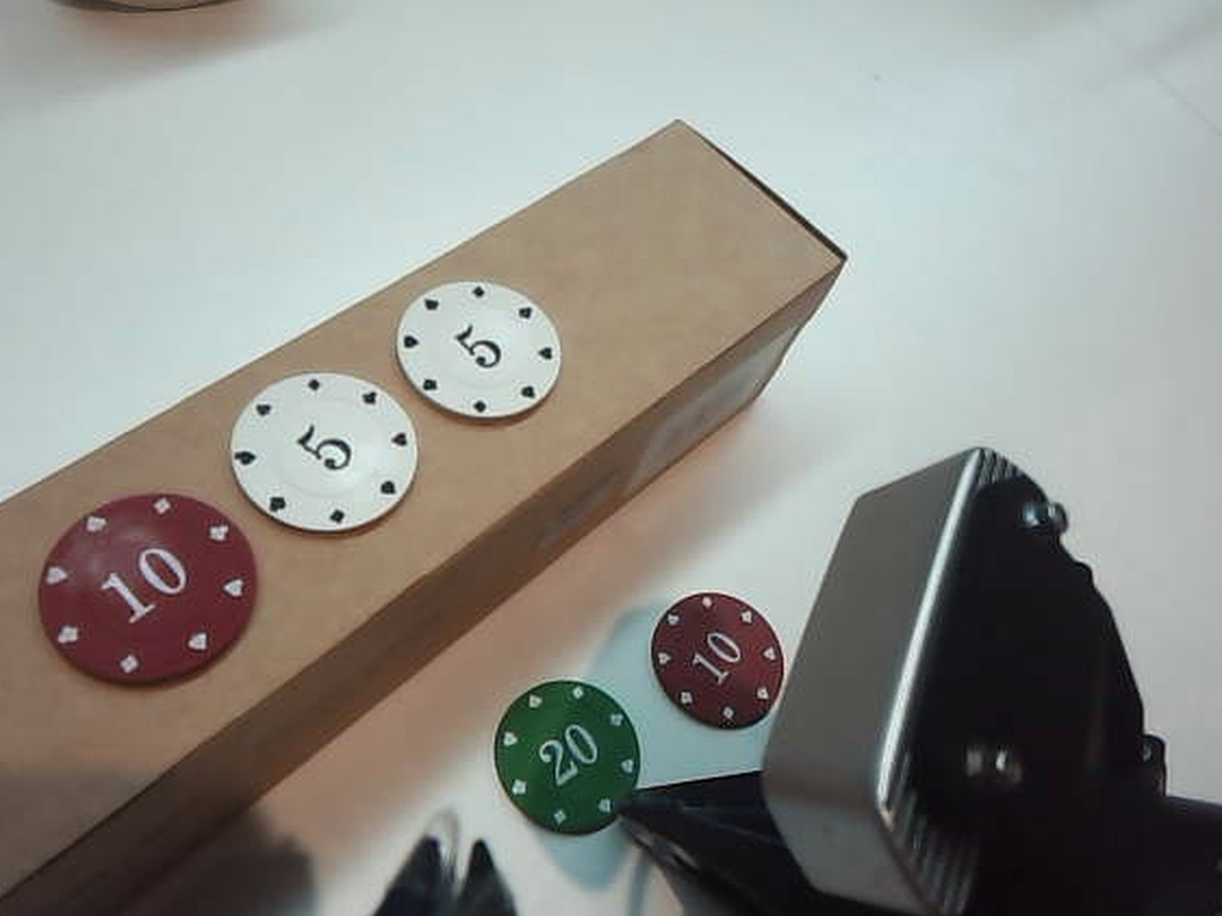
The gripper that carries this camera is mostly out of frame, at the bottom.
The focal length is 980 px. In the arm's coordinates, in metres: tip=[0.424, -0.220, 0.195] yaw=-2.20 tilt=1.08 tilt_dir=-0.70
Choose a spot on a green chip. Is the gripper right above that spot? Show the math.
Green chip: at (569, 756)
Going straight down, the gripper lands: below the image
Error right in the image ≈ 0.037 m
Error up in the image ≈ 0.060 m
Image right, in the arm's axes = (cos(yaw), sin(yaw)) = (cos(-2.20), sin(-2.20)) = (-0.589, -0.808)
Image up, in the arm's axes = (-sin(yaw), cos(yaw)) = (0.808, -0.589)
Move = error right * image right + error up * image up = 0.037 * (-0.589, -0.808) + 0.060 * (0.808, -0.589) = (0.027, -0.065) m
New position = tip + move = (0.424, -0.220) + (0.027, -0.065) = (0.451, -0.285) m
Length of the move = sqrt(0.027^2 + (-0.065)^2) = 0.070 m
Lined up (within 0.02 m)? 0.070 >= 0.02, so no
